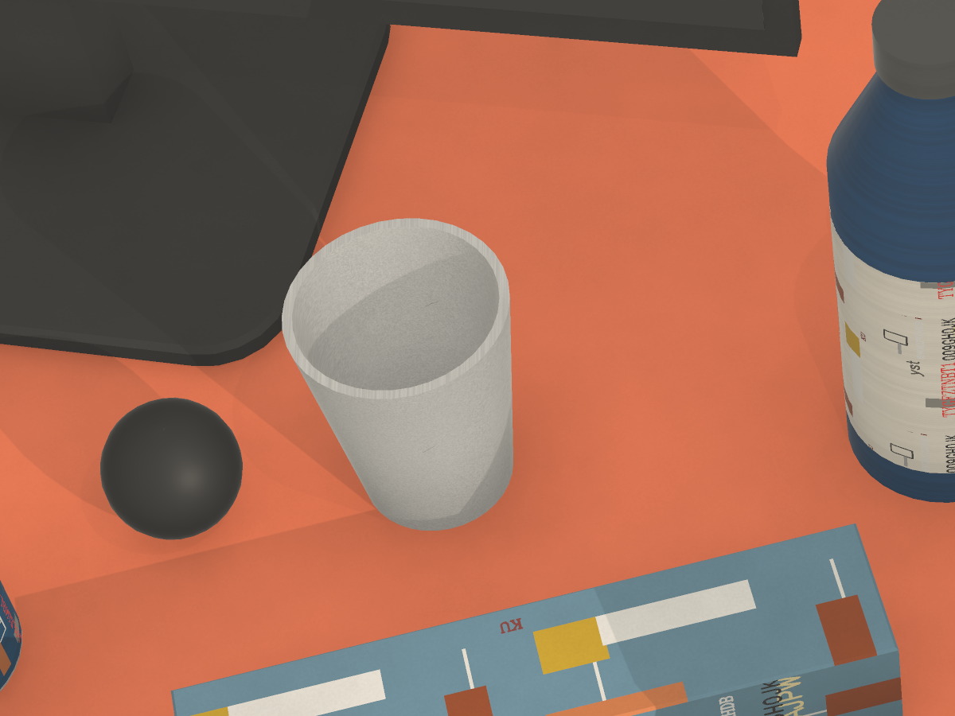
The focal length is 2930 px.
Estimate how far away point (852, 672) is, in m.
0.794
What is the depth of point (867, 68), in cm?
97.2
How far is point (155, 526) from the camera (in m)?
0.871
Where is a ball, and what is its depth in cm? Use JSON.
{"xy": [171, 468], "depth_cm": 86.3}
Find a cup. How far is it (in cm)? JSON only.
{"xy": [406, 336], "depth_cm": 88.4}
